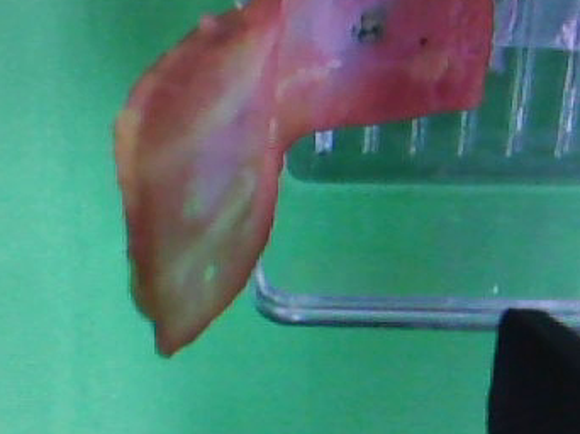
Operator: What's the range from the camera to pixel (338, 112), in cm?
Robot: 18.8 centimeters
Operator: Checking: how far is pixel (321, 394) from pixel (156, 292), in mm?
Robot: 127 millimeters
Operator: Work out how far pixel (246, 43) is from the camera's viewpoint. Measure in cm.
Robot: 12.5 centimeters
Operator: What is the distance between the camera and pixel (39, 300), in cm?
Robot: 21.9 centimeters
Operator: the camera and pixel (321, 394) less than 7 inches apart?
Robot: No
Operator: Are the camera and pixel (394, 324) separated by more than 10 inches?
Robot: No
